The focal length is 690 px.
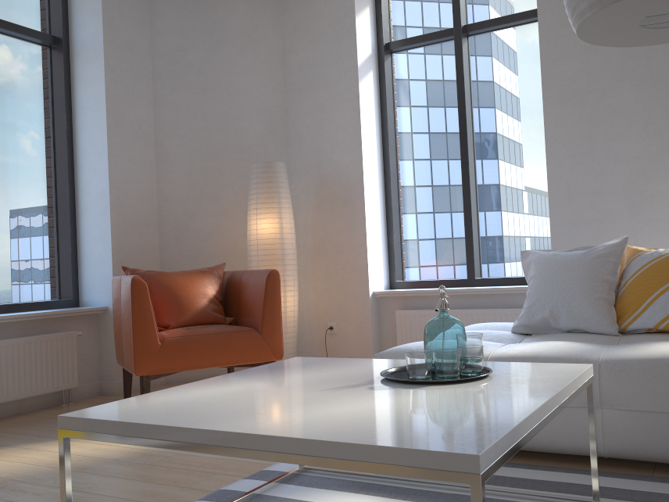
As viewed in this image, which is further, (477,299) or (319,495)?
(477,299)

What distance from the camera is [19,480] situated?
2759 mm

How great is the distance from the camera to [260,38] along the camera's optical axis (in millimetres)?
5335

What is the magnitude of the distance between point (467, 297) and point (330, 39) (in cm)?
215

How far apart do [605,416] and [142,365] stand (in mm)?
2343

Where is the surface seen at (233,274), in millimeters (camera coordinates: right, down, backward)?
(-666, 157, -4562)

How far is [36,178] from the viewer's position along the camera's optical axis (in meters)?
4.75

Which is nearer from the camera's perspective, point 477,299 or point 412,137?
point 477,299

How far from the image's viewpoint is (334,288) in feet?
16.9

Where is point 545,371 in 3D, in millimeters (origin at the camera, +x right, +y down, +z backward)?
(616, 353, -2029)

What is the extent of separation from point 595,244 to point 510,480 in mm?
2225

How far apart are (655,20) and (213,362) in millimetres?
2736

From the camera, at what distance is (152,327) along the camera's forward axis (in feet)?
12.3

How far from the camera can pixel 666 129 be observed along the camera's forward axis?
403 cm

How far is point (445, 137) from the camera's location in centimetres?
520

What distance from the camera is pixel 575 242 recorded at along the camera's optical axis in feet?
14.1

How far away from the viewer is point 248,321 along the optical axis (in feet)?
13.7

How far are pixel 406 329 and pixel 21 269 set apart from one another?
264 cm

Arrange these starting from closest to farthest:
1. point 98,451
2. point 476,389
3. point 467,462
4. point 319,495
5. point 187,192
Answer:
point 467,462, point 476,389, point 319,495, point 98,451, point 187,192

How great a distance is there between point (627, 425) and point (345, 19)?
3665mm

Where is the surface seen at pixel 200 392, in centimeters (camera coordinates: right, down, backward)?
(-38, 40, -196)

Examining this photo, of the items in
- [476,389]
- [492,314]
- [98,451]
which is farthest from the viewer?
[492,314]

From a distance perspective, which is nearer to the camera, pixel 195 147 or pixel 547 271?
pixel 547 271
